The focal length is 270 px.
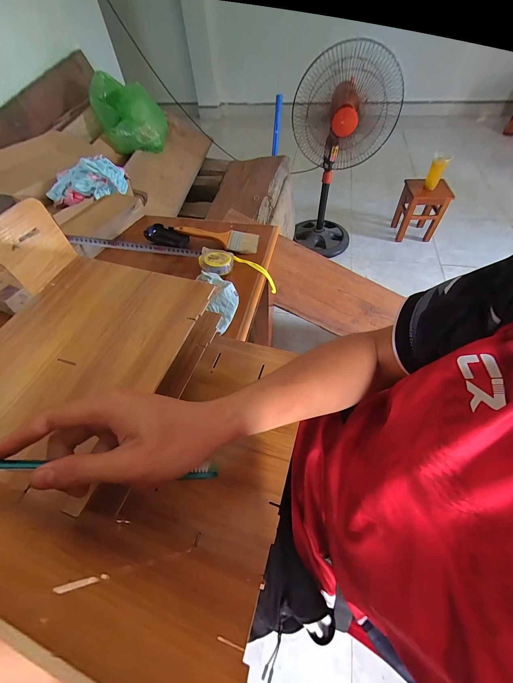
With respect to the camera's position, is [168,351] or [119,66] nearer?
[168,351]

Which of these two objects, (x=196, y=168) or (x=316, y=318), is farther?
(x=196, y=168)

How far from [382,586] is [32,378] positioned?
16.07 inches

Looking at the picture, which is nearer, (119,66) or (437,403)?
(437,403)

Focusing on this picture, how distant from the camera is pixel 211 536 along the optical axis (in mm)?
311

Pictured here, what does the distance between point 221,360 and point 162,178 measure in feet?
3.672

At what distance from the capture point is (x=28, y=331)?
0.331 metres

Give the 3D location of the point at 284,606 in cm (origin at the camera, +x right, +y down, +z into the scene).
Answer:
(3.7, 35.2, 36.3)

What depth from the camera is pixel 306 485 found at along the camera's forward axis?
39.6 cm

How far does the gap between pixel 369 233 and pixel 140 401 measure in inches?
69.33

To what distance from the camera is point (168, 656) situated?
0.313ft

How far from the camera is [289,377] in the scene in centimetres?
29.3

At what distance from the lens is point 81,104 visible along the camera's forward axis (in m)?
1.122

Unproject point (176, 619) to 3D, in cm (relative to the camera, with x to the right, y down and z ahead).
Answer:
(-3.6, 12.5, 12.3)

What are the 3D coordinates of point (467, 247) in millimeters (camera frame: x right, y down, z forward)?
(1098, -493, 1431)

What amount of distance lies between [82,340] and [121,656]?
304 millimetres

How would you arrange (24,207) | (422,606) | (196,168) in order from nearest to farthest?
(422,606)
(24,207)
(196,168)

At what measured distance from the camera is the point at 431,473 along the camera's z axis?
0.711 feet

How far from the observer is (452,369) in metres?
0.223

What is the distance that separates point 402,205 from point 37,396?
1.714 metres

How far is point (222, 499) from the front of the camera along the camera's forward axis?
0.330 meters

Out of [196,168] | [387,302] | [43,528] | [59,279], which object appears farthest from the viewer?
[196,168]

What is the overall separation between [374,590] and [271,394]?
211mm
